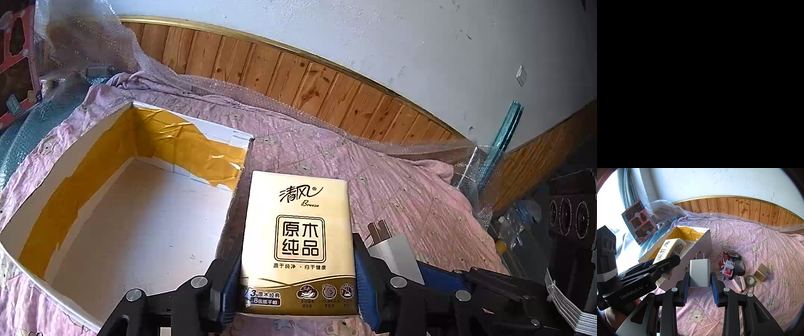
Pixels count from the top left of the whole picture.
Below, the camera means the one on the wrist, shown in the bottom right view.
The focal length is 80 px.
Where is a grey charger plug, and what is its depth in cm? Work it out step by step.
Location: (700, 272)
Edges: (699, 287), (699, 259)
Size in the image = 287 - 259 = 28 px
Actual size ≈ 4.1 cm
Depth = focal length * actual size / size in the image = 80 * 4.1 / 28 = 11.7 cm
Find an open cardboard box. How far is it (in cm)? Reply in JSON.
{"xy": [700, 250], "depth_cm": 32.7}
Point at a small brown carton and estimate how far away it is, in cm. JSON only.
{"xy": [762, 274], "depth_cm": 22.4}
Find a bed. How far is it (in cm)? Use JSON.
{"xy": [758, 248], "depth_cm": 35.9}
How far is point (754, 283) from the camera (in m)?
0.241
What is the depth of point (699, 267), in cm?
11.5
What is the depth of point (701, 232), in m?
0.385
